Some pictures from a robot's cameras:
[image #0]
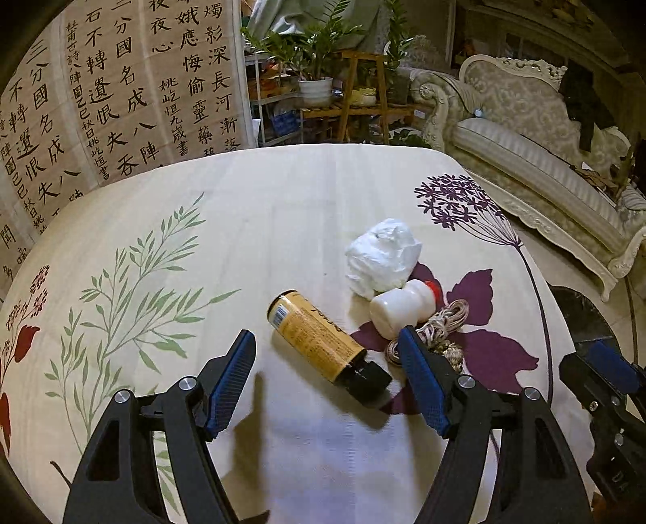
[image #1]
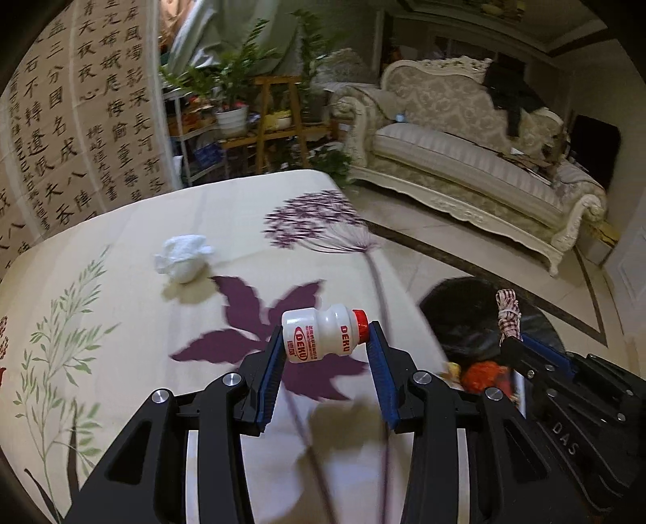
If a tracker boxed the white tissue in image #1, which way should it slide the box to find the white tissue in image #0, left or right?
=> Right
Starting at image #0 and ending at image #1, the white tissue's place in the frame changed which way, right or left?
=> Left
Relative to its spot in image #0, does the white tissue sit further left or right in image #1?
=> Left
